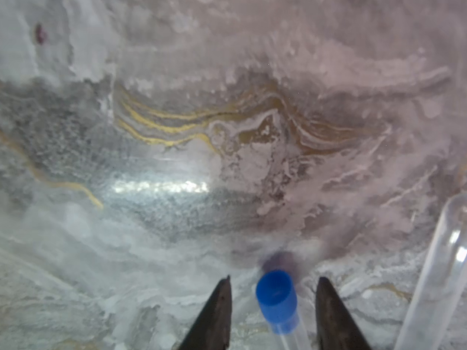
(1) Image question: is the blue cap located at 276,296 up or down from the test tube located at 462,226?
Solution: Down
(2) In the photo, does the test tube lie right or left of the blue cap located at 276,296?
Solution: Right
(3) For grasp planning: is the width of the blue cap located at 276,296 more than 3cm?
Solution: Nope
